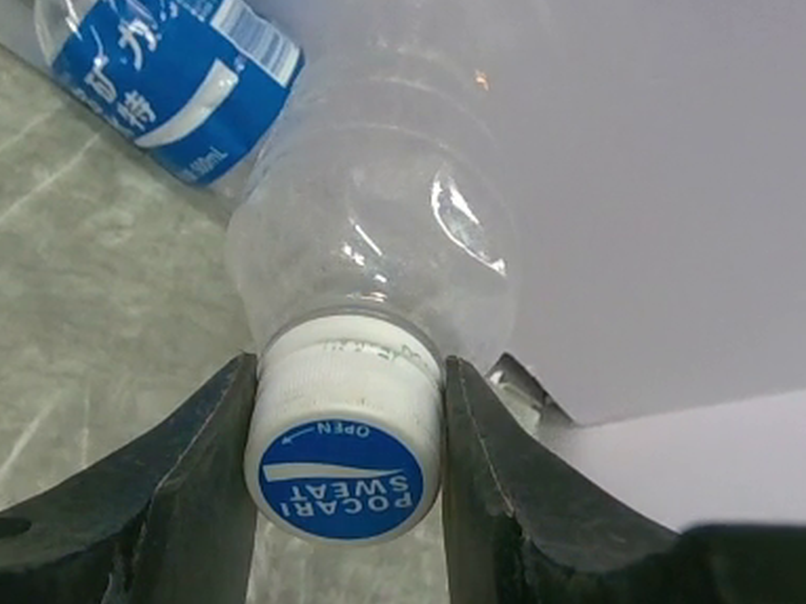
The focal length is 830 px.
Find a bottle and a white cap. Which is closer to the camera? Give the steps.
Bottle: at (146, 36), depth ≈ 26.0 cm
White cap: at (348, 419), depth ≈ 12.4 cm
Depths: 12.4 < 26.0
Answer: white cap
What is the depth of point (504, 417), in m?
0.113
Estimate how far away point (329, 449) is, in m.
0.126
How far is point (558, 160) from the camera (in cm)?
32.1
